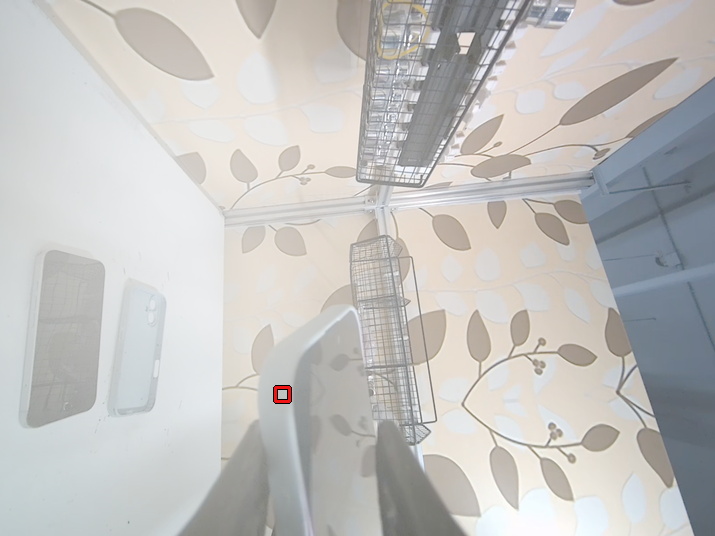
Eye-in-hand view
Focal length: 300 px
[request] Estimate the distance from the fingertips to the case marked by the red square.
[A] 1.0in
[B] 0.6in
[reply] A
